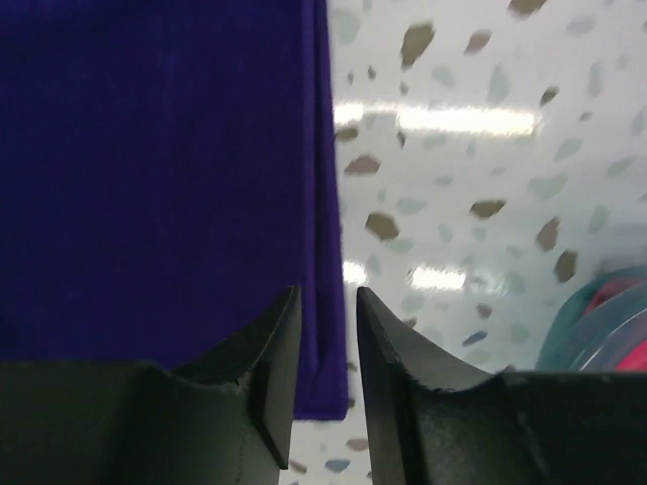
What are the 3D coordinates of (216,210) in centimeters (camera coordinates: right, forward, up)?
(-7.0, 24.3, 2.3)

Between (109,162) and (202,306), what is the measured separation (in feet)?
0.35

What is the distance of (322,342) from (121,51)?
0.692ft

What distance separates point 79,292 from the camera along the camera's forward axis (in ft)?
0.88

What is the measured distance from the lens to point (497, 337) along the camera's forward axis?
25.5 cm

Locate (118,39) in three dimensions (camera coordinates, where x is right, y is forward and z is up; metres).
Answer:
(-0.120, 0.222, 0.118)

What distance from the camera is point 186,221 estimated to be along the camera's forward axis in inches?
9.69

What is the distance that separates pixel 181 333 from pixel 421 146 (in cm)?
19.7

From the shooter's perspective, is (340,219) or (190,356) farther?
(190,356)

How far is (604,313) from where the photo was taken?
0.549 feet

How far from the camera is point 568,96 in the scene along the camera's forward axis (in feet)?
0.70

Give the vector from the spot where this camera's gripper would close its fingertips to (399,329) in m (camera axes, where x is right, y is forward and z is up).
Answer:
(0.019, -0.048, -0.003)

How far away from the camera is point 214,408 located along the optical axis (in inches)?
1.60

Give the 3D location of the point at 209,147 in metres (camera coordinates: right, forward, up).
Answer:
(-0.072, 0.233, 0.060)

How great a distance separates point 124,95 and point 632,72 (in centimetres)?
28.0

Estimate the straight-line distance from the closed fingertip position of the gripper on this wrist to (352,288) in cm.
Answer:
10.7

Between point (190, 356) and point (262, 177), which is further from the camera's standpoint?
point (190, 356)

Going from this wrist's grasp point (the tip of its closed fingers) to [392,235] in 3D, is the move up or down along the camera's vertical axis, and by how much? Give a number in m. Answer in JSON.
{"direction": "up", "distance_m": 0.026}

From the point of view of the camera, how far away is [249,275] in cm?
25.3

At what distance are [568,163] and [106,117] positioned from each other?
27.0 centimetres

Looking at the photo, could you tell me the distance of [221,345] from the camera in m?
0.09

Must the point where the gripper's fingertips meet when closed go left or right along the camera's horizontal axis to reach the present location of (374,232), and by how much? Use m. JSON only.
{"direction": "right", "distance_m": 0.028}

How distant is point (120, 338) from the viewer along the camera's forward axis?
0.28 m

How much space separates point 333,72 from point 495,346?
0.20 metres

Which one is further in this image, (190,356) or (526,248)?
(190,356)
